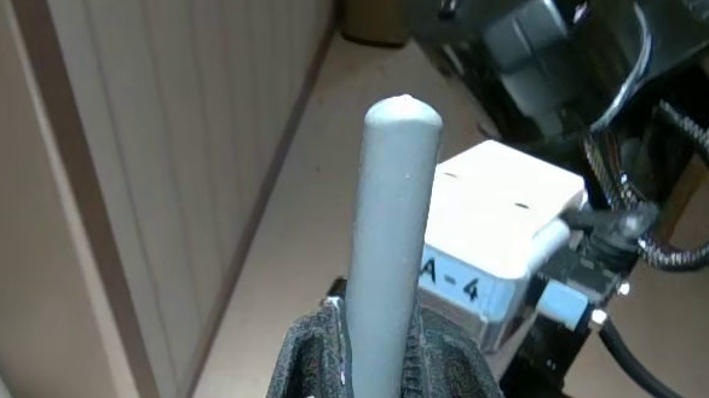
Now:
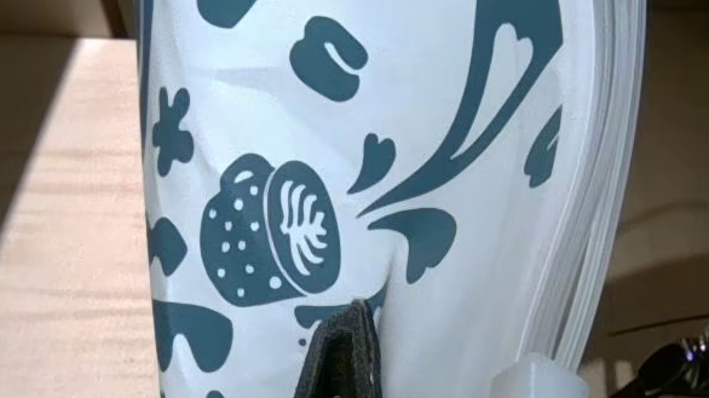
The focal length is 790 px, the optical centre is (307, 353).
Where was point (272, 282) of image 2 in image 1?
out of view
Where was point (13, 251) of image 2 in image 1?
out of view
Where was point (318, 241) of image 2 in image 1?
out of view
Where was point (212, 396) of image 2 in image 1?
out of view
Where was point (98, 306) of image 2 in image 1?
out of view
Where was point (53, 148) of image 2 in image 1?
out of view
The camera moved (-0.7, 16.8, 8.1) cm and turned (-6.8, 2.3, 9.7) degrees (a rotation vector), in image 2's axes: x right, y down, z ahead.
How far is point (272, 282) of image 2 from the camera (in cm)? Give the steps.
Match in image 1: out of view, so can't triangulate
Estimated depth ~ 12.9 cm
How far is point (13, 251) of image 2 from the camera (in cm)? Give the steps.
Match in image 1: out of view, so can't triangulate
Estimated depth ~ 31.7 cm
